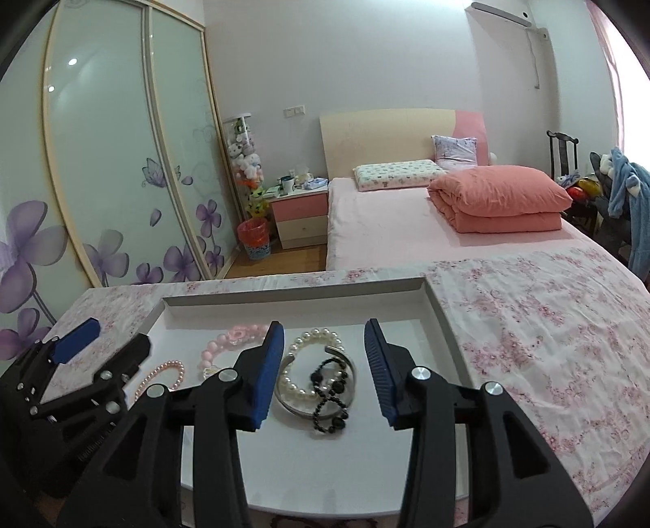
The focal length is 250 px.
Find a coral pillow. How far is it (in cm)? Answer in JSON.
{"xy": [492, 189], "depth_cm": 86.9}
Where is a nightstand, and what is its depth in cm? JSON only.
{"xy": [301, 211], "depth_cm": 188.6}
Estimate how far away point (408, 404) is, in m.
0.061
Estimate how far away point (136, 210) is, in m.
1.006
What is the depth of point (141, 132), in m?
0.980
